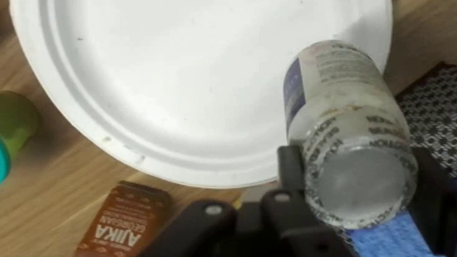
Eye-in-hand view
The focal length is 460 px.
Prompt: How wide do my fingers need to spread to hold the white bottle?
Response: 3.8 cm

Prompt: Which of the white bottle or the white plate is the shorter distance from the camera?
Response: the white bottle

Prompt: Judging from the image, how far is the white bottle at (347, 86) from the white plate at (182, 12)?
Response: 15.0 cm

